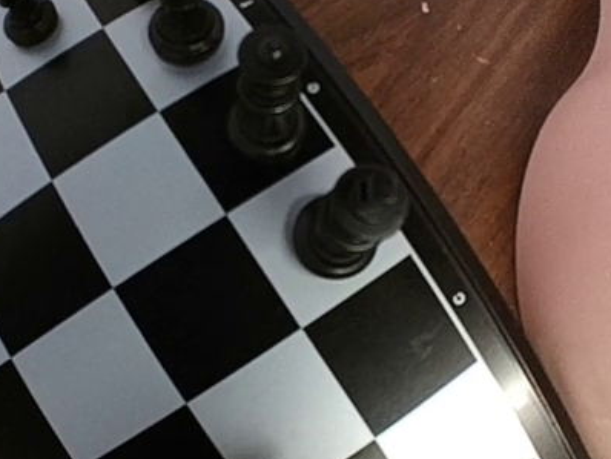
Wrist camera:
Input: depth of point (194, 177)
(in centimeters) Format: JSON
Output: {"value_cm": 12.1}
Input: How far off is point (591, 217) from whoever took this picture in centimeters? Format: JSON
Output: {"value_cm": 11.8}
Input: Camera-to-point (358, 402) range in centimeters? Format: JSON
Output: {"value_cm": 11.5}
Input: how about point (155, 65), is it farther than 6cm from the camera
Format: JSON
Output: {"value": true}
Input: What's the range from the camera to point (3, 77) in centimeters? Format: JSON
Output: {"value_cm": 12.0}
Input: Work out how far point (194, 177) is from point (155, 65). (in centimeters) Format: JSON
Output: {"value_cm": 3.3}
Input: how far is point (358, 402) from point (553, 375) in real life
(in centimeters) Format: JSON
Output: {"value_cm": 5.9}
